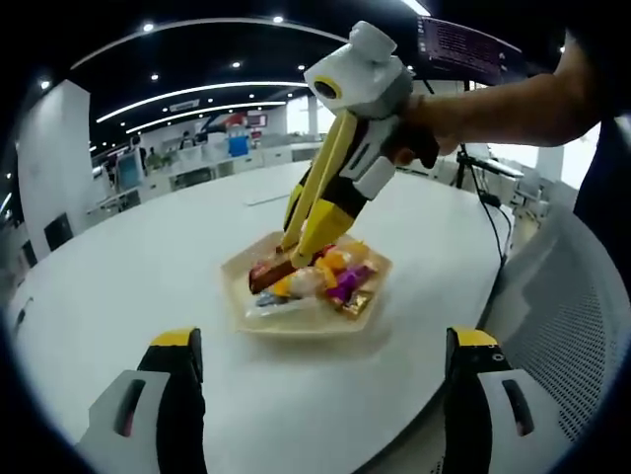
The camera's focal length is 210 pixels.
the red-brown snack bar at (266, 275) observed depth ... 17 cm
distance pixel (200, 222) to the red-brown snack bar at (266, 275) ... 42 cm
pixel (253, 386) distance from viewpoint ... 15 cm
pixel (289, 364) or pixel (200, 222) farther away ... pixel (200, 222)
